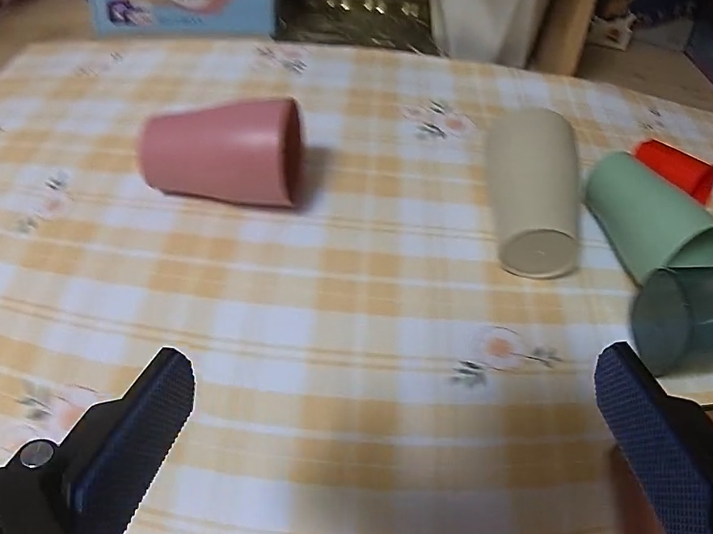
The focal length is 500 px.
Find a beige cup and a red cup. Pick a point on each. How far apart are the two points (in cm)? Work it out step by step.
Beige cup: pixel (532, 155), depth ≈ 31.9 cm
Red cup: pixel (689, 174), depth ≈ 33.9 cm
Offset in the image plane ≈ 14.0 cm
Depth offset = 33.9 − 31.9 = 2.0 cm
Total distance = √(offset in the image plane² + depth offset²) = √(14.0² + 2.0²) = 14.1 cm
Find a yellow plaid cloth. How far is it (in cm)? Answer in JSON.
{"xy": [379, 512], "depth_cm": 20.0}
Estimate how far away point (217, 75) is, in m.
0.469
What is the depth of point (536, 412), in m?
0.248
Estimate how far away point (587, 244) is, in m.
0.349
